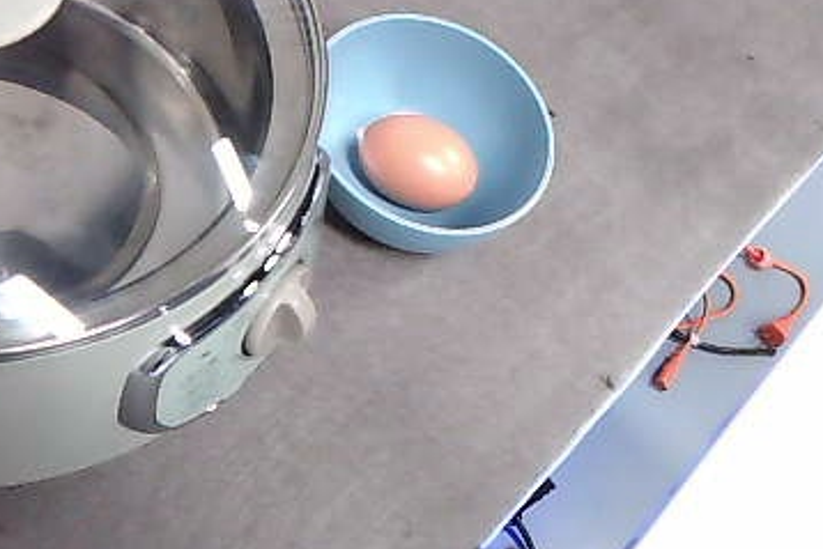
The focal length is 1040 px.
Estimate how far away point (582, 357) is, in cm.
51.8
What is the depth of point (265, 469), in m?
0.445
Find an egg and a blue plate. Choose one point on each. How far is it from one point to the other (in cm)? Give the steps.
Egg: at (419, 164), depth ≈ 49.1 cm
Blue plate: at (394, 63), depth ≈ 50.9 cm
Difference across the image ≈ 5.5 cm
Depth difference = 50.9 - 49.1 = 1.8 cm
Distance = sqrt(difference across the image^2 + depth difference^2) = sqrt(5.5^2 + 1.8^2) = 5.8 cm
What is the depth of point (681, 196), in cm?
57.8
